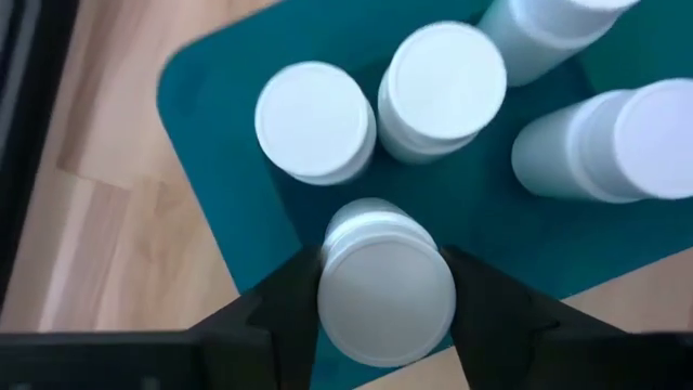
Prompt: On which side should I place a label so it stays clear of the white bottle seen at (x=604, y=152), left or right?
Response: Left

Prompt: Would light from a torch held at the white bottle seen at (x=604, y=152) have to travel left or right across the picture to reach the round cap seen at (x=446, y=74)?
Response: Left

